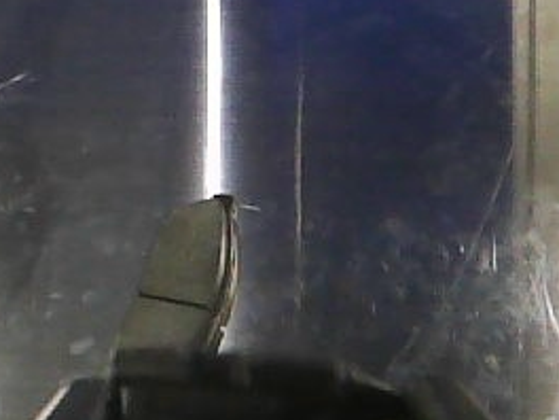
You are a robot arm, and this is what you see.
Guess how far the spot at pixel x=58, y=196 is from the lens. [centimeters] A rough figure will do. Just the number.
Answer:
46
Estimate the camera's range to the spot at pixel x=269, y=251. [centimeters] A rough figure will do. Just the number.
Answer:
42
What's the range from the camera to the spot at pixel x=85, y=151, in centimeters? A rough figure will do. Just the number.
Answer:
47
